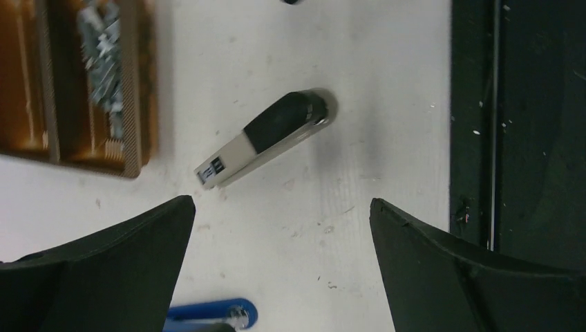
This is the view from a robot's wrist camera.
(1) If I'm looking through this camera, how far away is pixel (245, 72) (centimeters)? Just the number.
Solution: 29.7
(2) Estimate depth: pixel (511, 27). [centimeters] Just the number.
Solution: 22.3
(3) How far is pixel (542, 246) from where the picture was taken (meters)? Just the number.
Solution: 0.243
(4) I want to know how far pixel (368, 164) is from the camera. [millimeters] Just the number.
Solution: 275
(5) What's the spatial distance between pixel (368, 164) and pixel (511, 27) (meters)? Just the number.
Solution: 0.149
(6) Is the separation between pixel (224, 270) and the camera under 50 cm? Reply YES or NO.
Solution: YES
